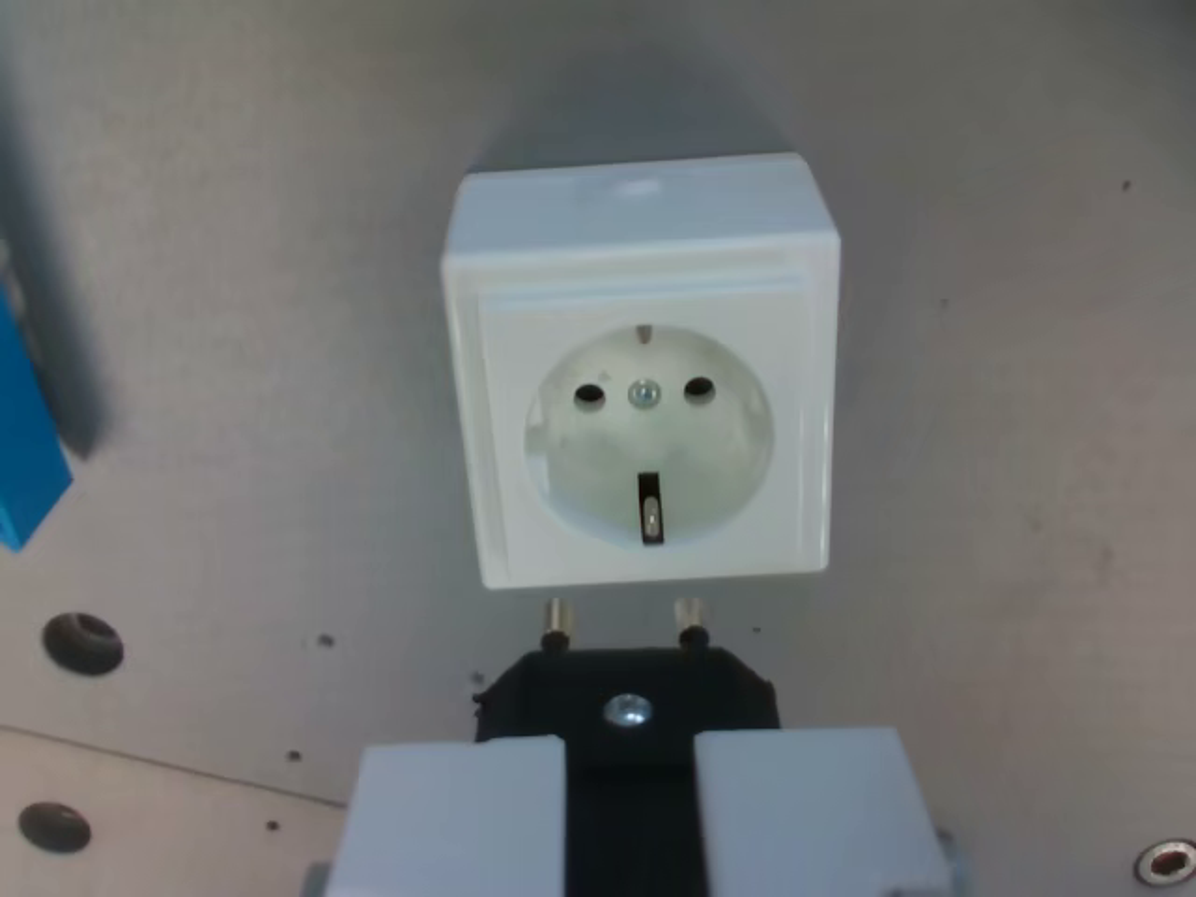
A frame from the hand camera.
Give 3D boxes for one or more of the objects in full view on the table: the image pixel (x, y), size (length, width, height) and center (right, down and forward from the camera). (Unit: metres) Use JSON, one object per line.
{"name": "white power socket", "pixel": [645, 352], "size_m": [0.061, 0.060, 0.051], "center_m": [0.008, -0.016, 0.202]}

